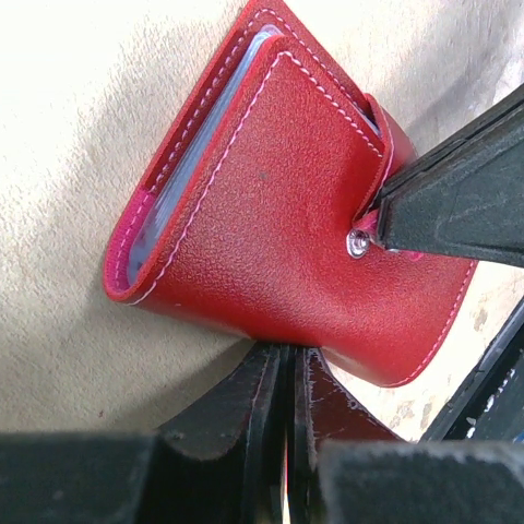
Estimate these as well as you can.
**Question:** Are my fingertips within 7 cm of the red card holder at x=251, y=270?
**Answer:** yep

